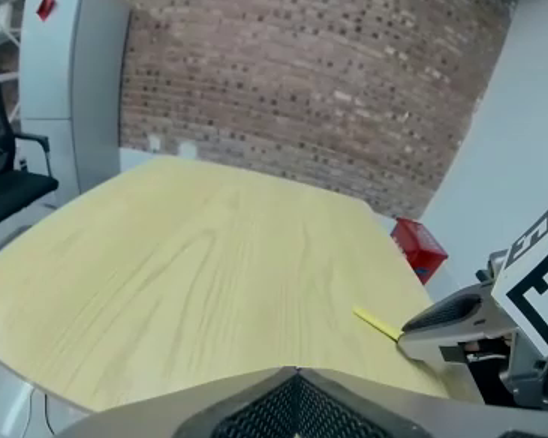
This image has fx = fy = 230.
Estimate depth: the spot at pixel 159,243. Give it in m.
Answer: Depth: 0.271 meters.
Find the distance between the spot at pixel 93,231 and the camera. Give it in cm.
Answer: Maybe 26.2 centimeters.
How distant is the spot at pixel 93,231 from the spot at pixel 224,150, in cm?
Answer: The distance is about 151.1 centimeters.
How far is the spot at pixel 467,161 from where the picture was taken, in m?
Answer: It's roughly 1.314 meters from the lens.
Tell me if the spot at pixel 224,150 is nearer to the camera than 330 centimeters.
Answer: Yep.
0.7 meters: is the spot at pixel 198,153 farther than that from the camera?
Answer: Yep.
